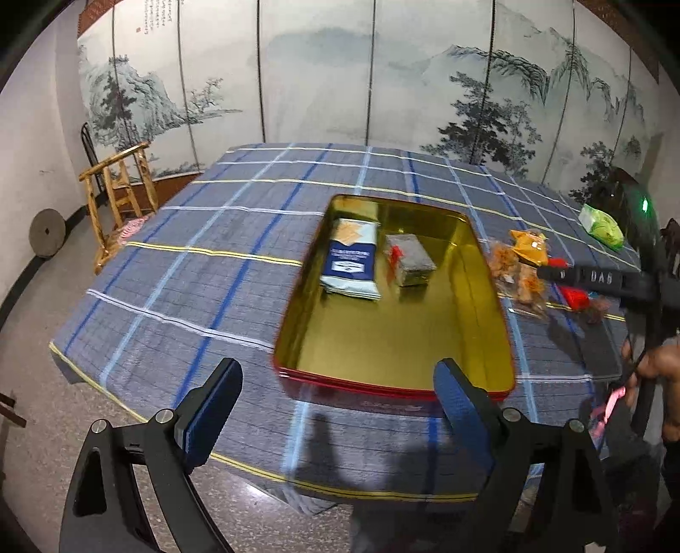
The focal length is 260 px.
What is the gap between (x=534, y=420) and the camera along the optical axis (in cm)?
16.6

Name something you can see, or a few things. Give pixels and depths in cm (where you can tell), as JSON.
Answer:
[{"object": "wooden chair", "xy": [119, 199]}, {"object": "blue plaid tablecloth", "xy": [204, 272], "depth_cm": 28.2}, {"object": "painted folding screen", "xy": [340, 85], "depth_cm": 87.1}, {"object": "blue-and-white cracker pack", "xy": [350, 264], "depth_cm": 26.9}, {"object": "orange packet", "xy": [529, 246], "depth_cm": 29.8}, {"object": "dark grey snack block", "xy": [410, 258], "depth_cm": 26.4}]

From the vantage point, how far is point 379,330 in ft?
0.773

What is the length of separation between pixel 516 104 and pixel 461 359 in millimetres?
1245

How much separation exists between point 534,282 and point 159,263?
490mm

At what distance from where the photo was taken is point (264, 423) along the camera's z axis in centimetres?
17.4

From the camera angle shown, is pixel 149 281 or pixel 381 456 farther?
pixel 149 281

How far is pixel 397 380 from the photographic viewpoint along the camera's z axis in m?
0.202

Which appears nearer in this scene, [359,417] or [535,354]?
[359,417]

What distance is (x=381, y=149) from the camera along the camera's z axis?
609 mm

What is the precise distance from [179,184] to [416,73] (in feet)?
4.817

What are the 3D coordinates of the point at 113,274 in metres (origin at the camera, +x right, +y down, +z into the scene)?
(-0.329, -0.021, 0.277)

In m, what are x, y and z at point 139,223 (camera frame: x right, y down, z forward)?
(-0.893, -0.292, 0.901)

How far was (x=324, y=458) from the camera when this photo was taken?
15.8 centimetres

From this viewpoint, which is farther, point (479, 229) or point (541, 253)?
point (479, 229)

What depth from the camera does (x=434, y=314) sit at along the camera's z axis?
0.249 m

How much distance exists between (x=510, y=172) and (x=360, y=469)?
139.3cm

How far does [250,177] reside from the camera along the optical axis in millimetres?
470
